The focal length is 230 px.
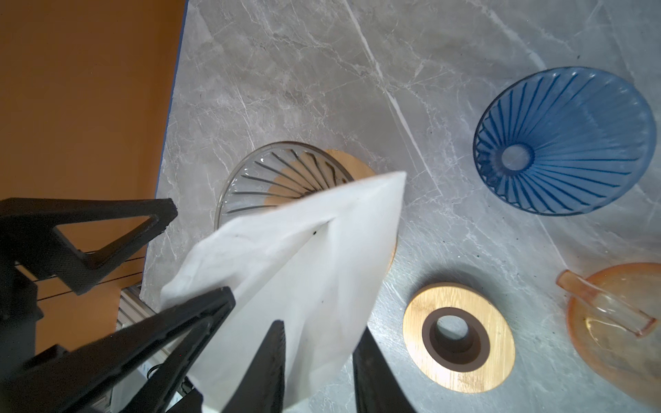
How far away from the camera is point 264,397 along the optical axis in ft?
0.201

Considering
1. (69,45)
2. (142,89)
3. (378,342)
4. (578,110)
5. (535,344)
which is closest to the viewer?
(578,110)

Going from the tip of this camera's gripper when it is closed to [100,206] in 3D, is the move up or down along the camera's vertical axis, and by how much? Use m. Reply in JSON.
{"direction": "up", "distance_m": 0.047}

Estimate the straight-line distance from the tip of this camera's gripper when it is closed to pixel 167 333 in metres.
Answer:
0.062

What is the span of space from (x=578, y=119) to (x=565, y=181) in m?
0.045

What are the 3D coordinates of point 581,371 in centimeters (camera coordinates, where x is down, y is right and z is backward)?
(14.9, 24.0, -21.5)

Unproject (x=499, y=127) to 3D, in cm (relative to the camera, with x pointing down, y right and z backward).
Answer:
(-5.8, 15.0, -19.6)

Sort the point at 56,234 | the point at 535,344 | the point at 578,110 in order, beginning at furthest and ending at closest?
the point at 535,344, the point at 578,110, the point at 56,234

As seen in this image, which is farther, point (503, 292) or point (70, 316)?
point (70, 316)

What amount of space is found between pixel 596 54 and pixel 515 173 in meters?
0.116

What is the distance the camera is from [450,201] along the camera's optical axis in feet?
0.840

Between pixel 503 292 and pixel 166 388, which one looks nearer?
pixel 166 388

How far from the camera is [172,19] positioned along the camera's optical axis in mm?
458

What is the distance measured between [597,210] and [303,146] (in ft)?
0.896

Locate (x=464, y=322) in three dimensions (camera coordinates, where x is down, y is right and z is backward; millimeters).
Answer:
(125, 155, -252)

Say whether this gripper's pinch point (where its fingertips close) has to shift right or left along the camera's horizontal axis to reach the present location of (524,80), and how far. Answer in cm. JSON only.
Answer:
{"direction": "right", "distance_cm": 14.5}

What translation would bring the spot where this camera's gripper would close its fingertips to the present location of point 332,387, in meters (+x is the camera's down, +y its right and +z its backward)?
(0.191, 0.015, -0.224)

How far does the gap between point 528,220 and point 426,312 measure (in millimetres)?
132

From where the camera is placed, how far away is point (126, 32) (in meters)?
0.407

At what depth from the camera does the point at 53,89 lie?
35.5cm

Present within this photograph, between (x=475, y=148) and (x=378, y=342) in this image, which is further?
(x=378, y=342)

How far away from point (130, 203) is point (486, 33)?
35.0 centimetres

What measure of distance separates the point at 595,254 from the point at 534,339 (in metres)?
0.093

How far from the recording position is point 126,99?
43.2cm

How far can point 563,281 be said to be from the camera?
18.3 centimetres

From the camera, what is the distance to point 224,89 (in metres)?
0.391

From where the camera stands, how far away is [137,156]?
1.562ft
